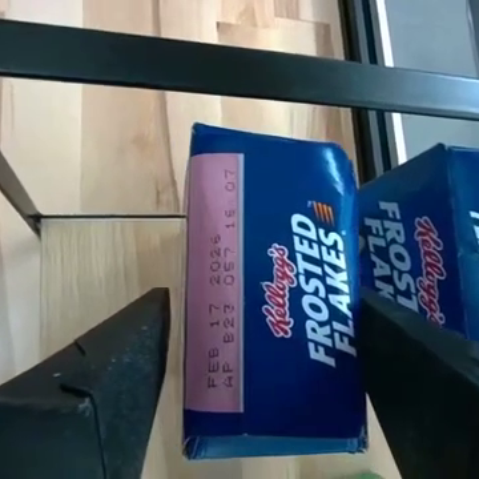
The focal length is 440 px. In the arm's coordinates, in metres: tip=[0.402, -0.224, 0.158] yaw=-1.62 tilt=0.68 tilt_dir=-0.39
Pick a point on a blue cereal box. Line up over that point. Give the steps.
Blue cereal box: at (274, 394)
Spot straight below the gripper: (269, 313)
Gap right in the picture ~ -0.005 m
Gap up in the picture ~ -0.018 m
Picture right, in the arm's axes = (cos(yaw), sin(yaw)) = (cos(-1.62), sin(-1.62)) = (-0.049, -0.999)
Picture up, in the arm's axes = (-sin(yaw), cos(yaw)) = (0.999, -0.049)
Move = gap right * picture right + gap up * picture up = -0.005 * (-0.049, -0.999) + (-0.018) * (0.999, -0.049) = (-0.018, 0.006) m
Goal = tip + move = (0.402, -0.224) + (-0.018, 0.006) = (0.384, -0.218) m
Length of the move = sqrt((-0.018)**2 + 0.006**2) = 0.019 m
Lined up to begin with (within 0.02 m)? 0.019 < 0.02, so yes
